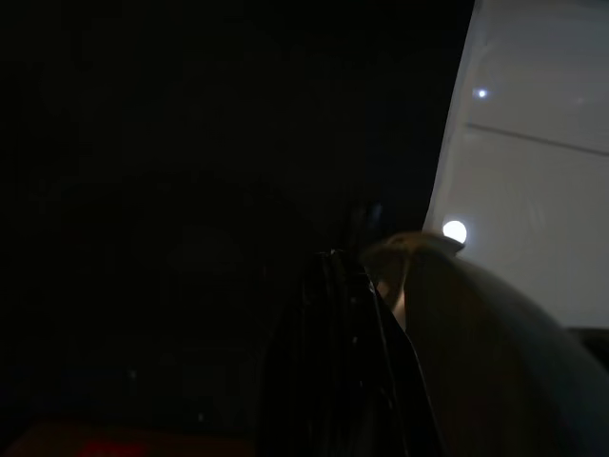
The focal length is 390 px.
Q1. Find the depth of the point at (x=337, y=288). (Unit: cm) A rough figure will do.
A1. 8

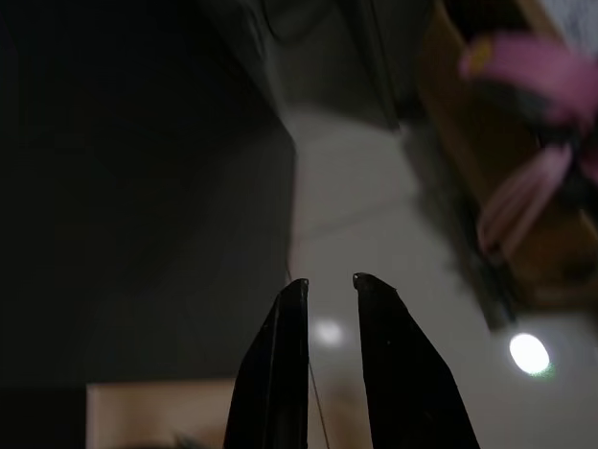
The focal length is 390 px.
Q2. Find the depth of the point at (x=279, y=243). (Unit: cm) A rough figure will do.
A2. 78

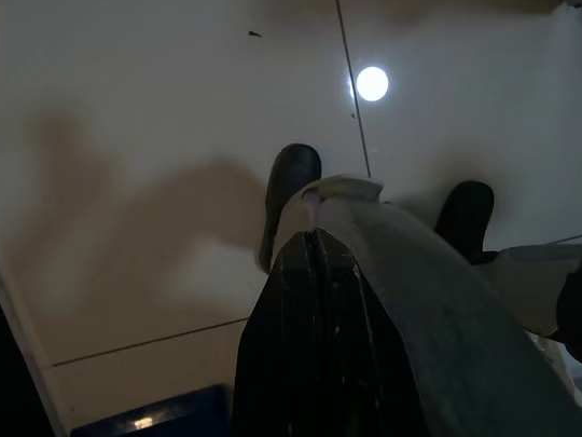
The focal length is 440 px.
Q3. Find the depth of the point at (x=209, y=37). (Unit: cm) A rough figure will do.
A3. 59

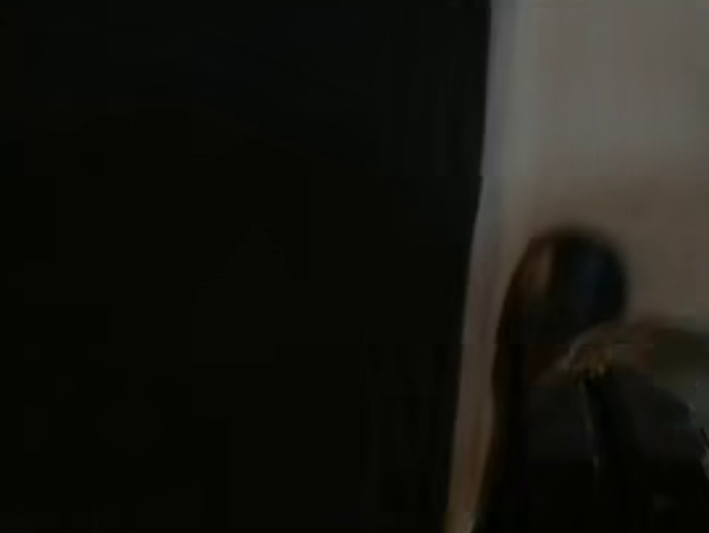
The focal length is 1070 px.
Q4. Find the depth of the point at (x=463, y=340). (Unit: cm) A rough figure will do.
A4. 61

